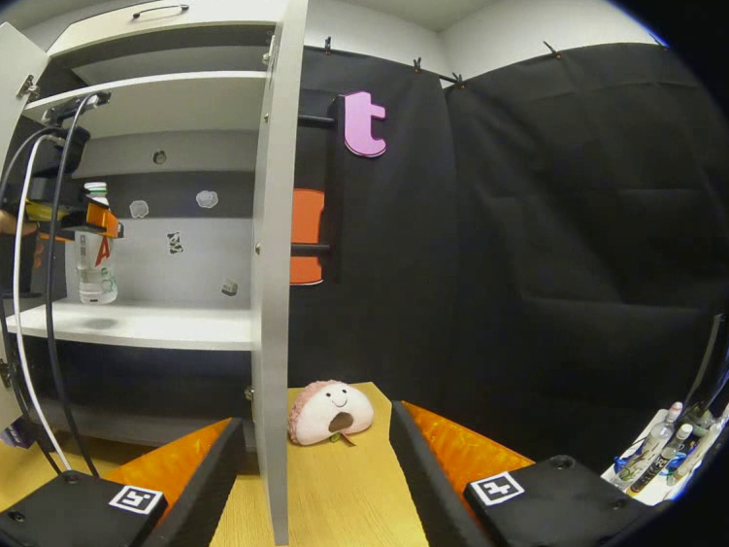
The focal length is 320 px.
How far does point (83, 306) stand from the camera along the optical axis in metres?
0.455

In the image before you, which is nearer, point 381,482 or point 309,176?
point 381,482

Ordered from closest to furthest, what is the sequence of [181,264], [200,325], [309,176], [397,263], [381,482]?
[200,325], [381,482], [181,264], [309,176], [397,263]

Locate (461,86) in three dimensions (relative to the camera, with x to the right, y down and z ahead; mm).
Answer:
(490, -949, 1133)

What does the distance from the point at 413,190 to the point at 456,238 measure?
10.29 inches

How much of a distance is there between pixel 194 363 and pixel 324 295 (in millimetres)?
455

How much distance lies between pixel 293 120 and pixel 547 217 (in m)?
0.994

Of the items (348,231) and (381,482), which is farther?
(348,231)

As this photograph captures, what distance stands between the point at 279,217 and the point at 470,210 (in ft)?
3.584

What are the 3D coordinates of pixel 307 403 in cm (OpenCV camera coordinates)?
(-11.9, 33.3, 63.6)

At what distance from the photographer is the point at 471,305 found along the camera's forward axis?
3.661 feet

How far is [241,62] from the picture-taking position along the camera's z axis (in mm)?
508

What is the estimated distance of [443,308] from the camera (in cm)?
112.8

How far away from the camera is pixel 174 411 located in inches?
18.11

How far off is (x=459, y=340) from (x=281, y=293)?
109.0 cm

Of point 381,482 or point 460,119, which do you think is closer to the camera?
point 381,482

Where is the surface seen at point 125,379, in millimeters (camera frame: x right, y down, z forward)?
(-537, 280, 519)

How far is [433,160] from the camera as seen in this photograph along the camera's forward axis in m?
1.091

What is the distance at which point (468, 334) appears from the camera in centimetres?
111.1

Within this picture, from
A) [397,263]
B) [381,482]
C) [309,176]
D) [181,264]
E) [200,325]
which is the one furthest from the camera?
[397,263]

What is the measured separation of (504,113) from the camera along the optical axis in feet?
3.227

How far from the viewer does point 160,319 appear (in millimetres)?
453

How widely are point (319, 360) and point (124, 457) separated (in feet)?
2.211
